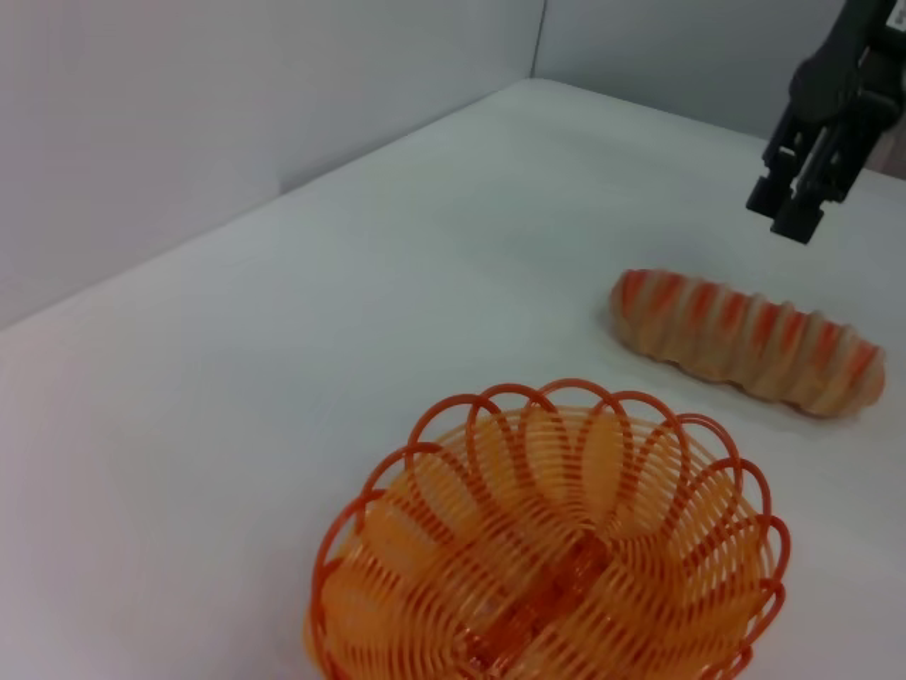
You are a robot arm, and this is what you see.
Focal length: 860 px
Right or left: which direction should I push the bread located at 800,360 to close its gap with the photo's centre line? left
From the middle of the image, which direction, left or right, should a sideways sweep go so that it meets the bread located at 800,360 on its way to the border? right
